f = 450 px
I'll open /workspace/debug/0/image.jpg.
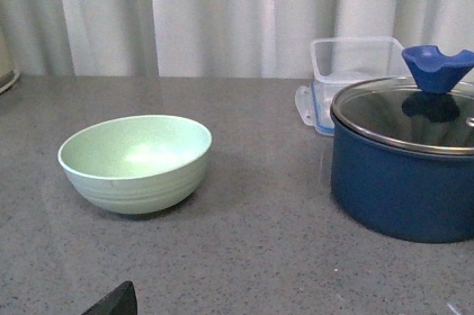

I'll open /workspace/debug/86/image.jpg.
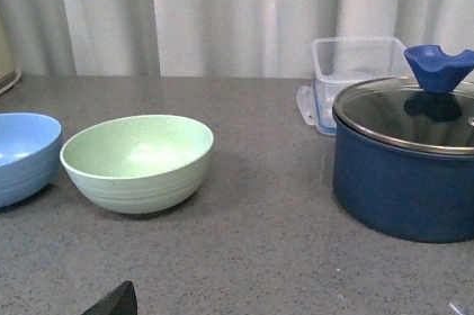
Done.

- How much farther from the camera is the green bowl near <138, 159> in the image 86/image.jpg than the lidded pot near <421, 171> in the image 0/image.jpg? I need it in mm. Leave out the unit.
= 131
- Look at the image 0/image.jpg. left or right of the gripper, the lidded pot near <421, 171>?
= right
